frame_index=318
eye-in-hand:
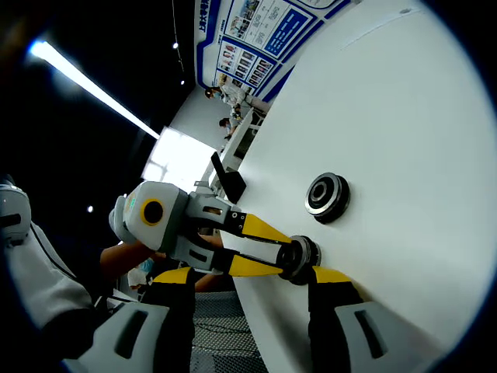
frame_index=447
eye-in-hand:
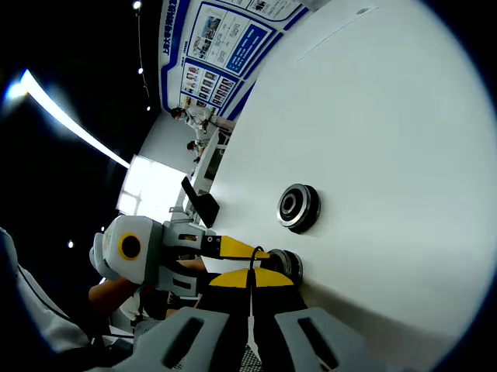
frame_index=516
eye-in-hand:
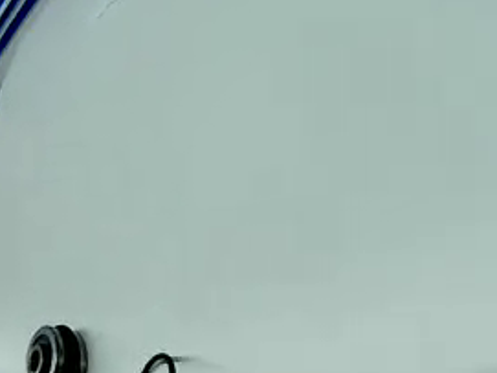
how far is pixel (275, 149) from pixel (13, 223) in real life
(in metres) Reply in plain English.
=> Straight line: 0.31 m.
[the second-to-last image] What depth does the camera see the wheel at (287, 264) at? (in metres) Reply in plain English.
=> The camera is 0.12 m from the wheel at (287, 264).
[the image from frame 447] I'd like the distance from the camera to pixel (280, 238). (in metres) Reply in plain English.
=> It's roughly 0.17 m from the lens.
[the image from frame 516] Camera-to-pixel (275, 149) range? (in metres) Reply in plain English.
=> That's 0.15 m.
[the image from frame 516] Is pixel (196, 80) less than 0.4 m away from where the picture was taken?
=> Yep
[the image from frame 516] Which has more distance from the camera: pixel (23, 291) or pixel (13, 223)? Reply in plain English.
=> Looks like pixel (13, 223).
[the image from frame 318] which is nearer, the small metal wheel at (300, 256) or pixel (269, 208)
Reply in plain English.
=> Going with the small metal wheel at (300, 256).
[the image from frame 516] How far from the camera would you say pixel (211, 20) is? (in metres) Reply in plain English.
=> 0.23 m or so.
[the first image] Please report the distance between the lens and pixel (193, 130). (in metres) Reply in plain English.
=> I'd estimate 3.87 m.
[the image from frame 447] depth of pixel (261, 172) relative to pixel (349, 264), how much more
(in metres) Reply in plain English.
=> Looks like 0.18 m.
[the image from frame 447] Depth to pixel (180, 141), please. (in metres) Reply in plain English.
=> Estimated at 3.88 m.
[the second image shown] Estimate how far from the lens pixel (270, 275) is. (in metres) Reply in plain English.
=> Roughly 0.10 m.
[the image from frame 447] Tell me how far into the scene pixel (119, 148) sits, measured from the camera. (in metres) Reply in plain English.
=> About 2.76 m from the camera.
